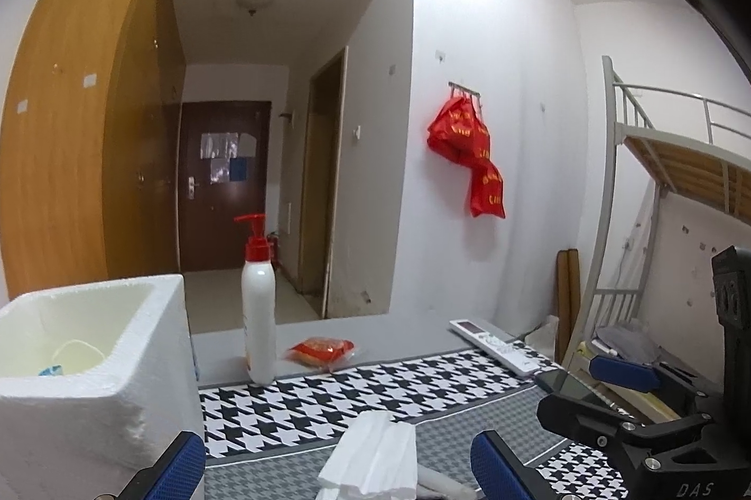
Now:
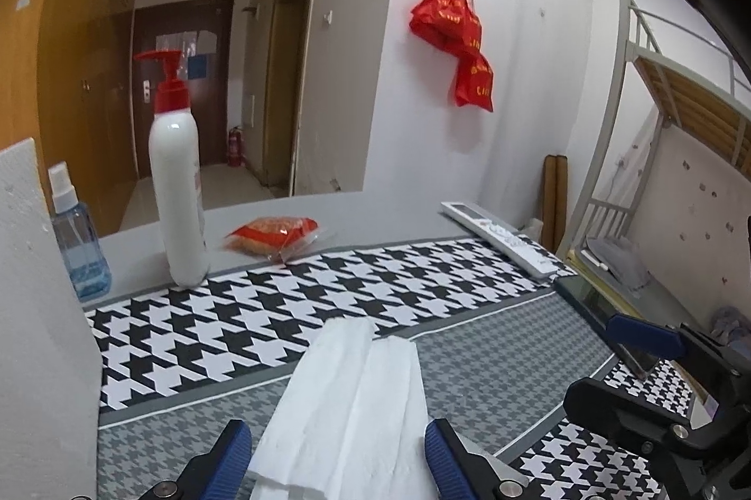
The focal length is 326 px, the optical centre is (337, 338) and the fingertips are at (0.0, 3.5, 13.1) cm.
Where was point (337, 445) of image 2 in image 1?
[366, 469]
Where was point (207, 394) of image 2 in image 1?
[282, 453]
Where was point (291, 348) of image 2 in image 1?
[336, 429]
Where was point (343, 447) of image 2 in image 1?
[369, 470]
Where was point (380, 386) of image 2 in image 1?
[391, 444]
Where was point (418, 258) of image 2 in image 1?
[427, 369]
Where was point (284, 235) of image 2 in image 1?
[330, 353]
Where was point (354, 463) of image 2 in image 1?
[375, 476]
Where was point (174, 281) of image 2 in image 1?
[252, 380]
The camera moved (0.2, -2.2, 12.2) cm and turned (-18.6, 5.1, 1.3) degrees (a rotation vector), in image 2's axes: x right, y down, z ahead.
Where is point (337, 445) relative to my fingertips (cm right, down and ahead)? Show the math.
In image 1: (366, 469)
Lens distortion: too large to triangulate
Depth by eye: about 12.1 cm
Right of the camera = (x - centre x) * depth / focal length = (337 - 337) * 12.1 / 326 = 0.0 cm
Down from the camera = (y - centre y) * depth / focal length = (445 - 338) * 12.1 / 326 = 4.0 cm
Offset = (right, down, depth) - fingertips = (0.0, 4.0, 12.1) - (0.0, 3.5, 13.1) = (0.0, 0.5, -1.0) cm
Between the fingers? yes
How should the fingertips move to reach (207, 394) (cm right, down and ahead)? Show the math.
In image 1: (282, 453)
Lens distortion: too large to triangulate
Depth by eye: about 18.4 cm
Right of the camera: about -7.8 cm
Down from the camera: about 3.4 cm
Offset = (right, down, depth) - fingertips = (-7.8, 3.4, 18.4) - (0.0, 3.5, 13.1) = (-7.8, -0.1, 5.3) cm
Between the fingers? no
